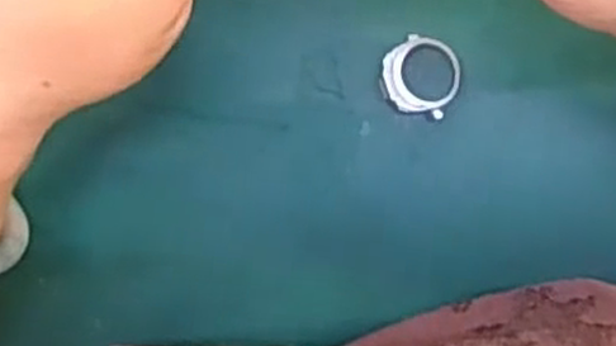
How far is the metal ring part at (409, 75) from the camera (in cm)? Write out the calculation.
Endpoints: (420, 35), (420, 117)
True size ≈ 2.7 cm
Size in the image = 117 − 35 = 82 px
Focal length ≈ 950 px
Distance = focal length × true size ÷ size in the image = 950 × 2.7 ÷ 82 = 31.3 cm
